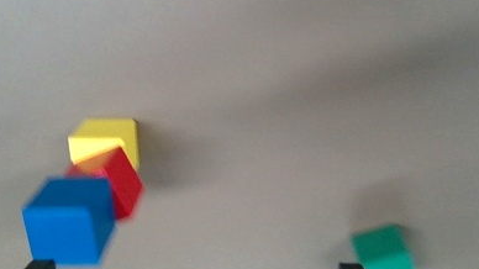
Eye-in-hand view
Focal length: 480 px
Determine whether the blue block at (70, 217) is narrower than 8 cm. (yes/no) Yes.
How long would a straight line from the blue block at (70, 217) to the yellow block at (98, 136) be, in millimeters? 102 mm.
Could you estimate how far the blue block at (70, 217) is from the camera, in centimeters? 33.8 cm.
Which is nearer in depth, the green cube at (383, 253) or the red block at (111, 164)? The red block.
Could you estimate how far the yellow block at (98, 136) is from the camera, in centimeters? 42.5 cm.
